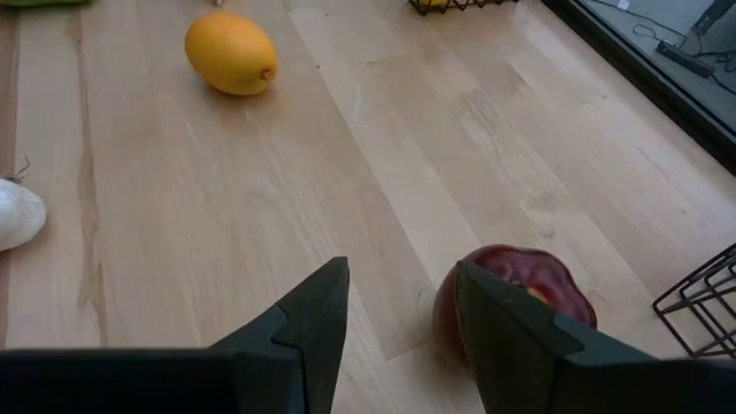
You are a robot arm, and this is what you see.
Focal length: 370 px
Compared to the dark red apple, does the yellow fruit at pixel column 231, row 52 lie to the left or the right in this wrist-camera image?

Left

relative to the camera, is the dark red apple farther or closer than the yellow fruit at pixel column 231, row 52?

Closer

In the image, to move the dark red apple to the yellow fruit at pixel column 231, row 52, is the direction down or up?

Up

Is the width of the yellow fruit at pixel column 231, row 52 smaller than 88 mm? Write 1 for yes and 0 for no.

1

